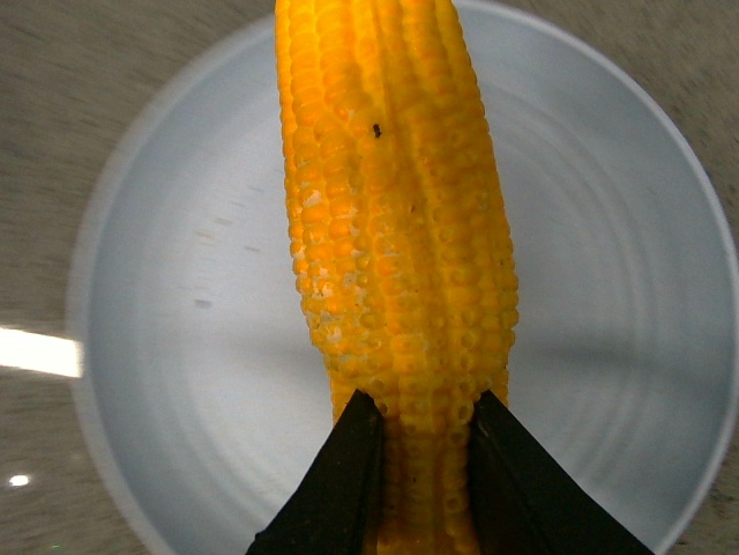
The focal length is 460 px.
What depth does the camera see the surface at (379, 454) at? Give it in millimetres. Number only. 82
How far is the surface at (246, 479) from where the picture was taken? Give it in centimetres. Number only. 17.0
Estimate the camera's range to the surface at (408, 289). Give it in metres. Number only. 0.084
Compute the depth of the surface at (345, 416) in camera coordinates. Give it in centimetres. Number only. 8.4
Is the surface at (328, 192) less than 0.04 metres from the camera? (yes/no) No
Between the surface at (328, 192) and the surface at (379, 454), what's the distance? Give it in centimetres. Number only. 5.0
